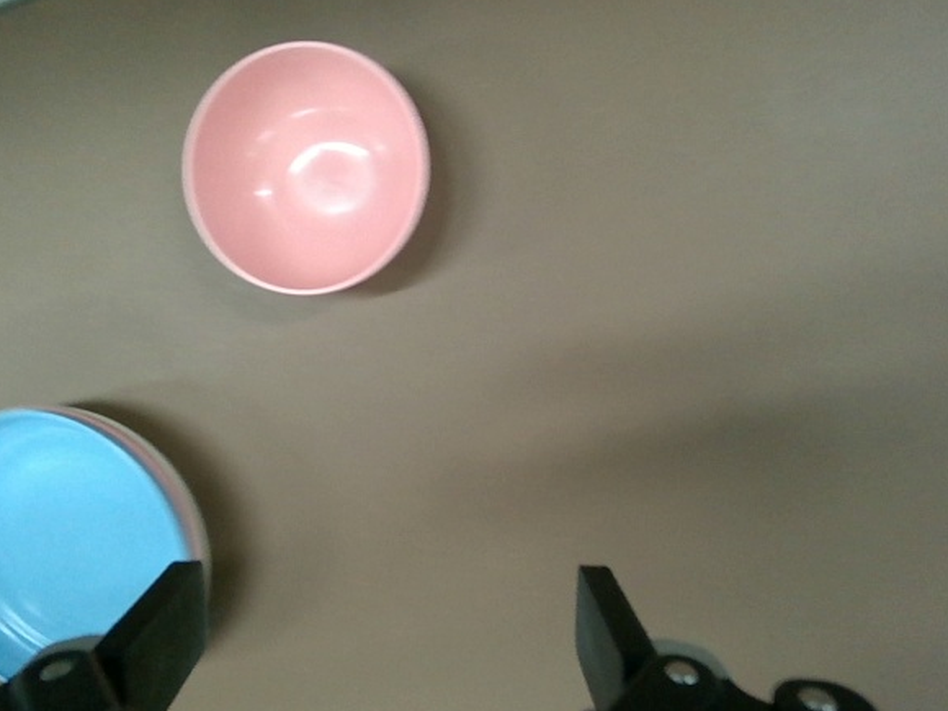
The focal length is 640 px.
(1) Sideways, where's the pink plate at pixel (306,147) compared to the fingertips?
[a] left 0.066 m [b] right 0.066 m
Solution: a
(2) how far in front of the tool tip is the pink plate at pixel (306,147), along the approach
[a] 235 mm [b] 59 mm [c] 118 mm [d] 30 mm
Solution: a
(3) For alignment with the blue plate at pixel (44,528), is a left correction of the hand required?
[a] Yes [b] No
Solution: a
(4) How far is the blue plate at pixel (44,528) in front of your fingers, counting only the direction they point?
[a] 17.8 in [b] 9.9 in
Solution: b
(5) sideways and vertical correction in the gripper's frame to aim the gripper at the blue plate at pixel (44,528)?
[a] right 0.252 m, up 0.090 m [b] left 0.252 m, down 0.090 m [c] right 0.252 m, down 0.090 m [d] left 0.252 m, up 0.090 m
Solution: b
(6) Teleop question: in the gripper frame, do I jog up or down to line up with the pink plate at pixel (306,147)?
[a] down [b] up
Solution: b
